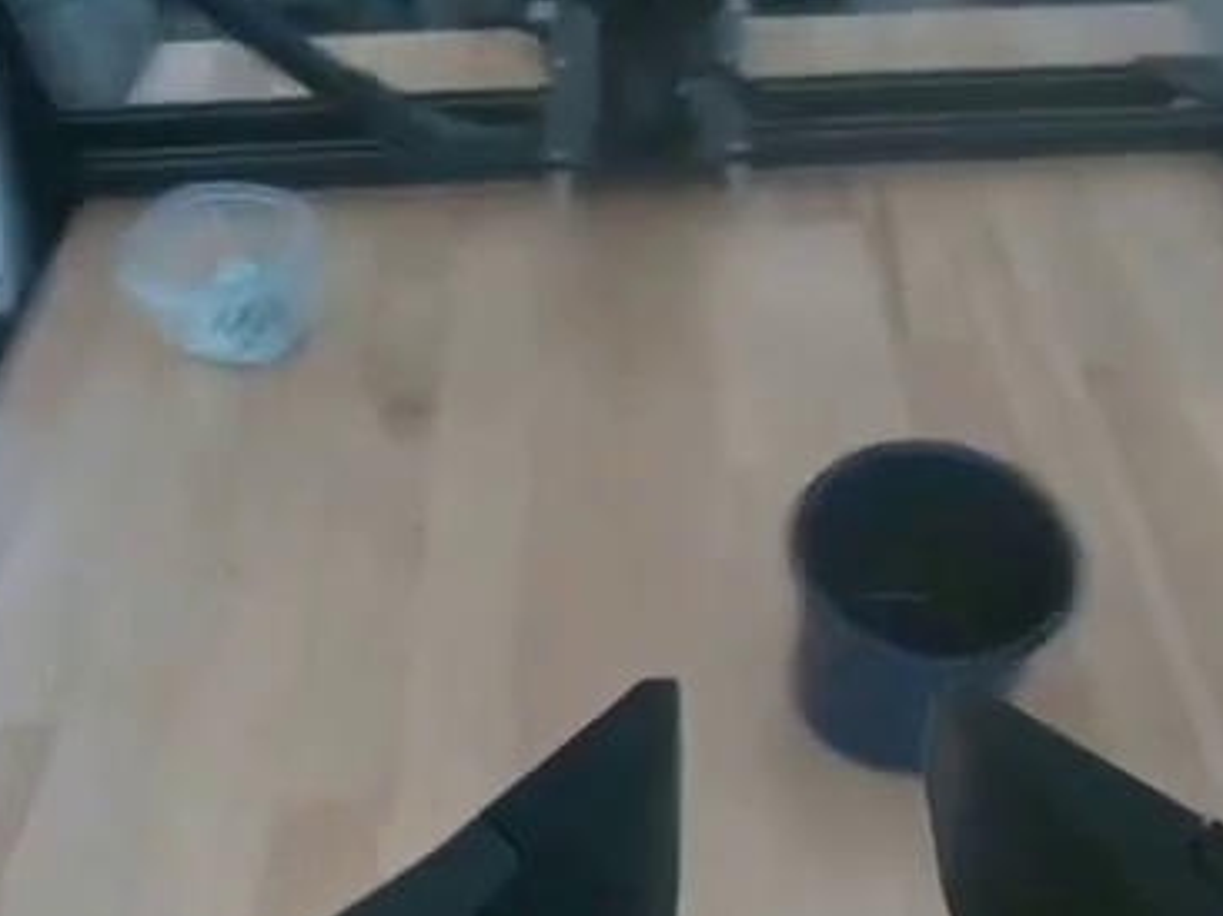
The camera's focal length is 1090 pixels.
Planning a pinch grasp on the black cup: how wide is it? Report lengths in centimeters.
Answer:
11.8
